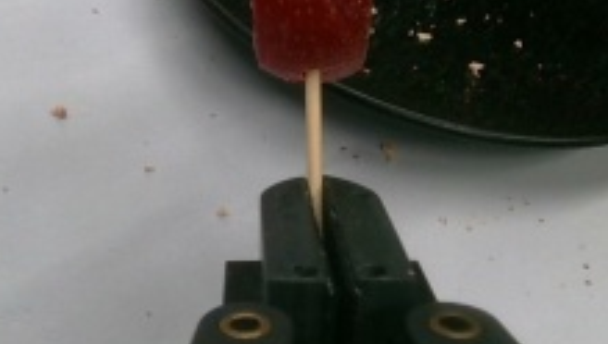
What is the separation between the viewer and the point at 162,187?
16.1 centimetres

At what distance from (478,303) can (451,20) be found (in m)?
0.107

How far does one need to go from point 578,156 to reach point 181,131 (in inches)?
5.07

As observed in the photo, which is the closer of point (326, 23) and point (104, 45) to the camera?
point (326, 23)

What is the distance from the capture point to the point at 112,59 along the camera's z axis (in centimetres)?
18.6

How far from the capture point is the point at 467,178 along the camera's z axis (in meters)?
0.187

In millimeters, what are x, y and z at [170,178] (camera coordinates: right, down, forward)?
(-37, 2, 163)

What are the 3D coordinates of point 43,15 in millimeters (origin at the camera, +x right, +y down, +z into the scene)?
(-86, -51, 192)

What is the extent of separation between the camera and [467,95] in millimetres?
188

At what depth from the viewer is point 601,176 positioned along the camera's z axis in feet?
0.658

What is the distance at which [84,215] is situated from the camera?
0.492ft

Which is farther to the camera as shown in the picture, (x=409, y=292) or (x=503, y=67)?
(x=503, y=67)

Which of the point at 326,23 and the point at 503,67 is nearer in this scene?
the point at 326,23

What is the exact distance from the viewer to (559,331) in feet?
0.525

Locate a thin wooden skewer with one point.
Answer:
[312,134]

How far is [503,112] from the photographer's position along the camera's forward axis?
0.182 meters

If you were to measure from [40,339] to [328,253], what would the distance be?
0.250 ft

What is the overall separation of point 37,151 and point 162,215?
0.129 feet
